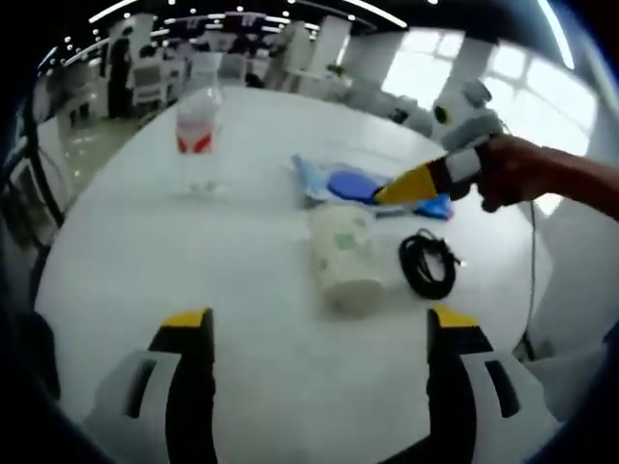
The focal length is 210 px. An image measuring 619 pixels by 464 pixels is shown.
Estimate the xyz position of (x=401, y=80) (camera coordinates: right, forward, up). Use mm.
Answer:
(1658, 3038, 2894)

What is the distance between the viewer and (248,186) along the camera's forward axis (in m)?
0.274

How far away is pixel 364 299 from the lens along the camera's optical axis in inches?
7.99

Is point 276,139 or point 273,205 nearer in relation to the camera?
point 273,205

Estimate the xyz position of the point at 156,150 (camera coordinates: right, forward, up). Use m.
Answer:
(-0.299, 0.273, 0.143)

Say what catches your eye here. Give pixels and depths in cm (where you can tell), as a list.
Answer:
- white paper cup [343,255]: 16.9 cm
- coiled black cable [427,263]
- red label [201,135]: 17.5 cm
- round white table [135,261]

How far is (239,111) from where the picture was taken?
489 mm

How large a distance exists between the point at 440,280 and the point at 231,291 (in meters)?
0.271

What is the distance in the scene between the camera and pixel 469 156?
0.126m

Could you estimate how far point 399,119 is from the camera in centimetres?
205.8

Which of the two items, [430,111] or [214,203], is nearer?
[214,203]

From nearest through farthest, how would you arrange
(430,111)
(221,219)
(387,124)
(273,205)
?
(221,219) → (273,205) → (387,124) → (430,111)

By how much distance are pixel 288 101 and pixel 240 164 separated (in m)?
0.564

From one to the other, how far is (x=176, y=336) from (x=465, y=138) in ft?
0.913

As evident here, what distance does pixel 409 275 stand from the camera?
23.8cm

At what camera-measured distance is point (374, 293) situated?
0.180 m

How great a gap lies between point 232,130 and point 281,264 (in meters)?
0.350

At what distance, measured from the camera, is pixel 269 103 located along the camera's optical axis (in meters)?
0.616
